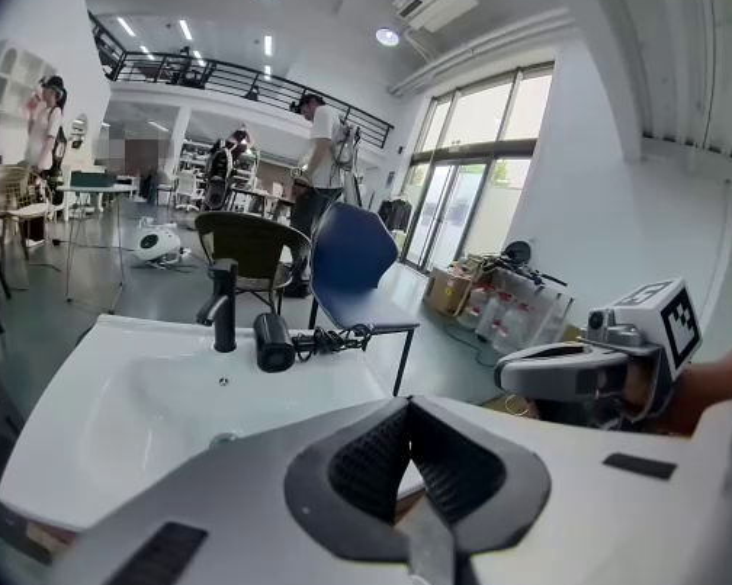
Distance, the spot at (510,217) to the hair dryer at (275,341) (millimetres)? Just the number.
3333
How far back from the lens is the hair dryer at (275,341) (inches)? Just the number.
15.2
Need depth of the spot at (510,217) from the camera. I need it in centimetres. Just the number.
259.9
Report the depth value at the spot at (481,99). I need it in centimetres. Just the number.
303.9
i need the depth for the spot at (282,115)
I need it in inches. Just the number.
165.1
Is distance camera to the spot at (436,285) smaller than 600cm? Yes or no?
Yes.
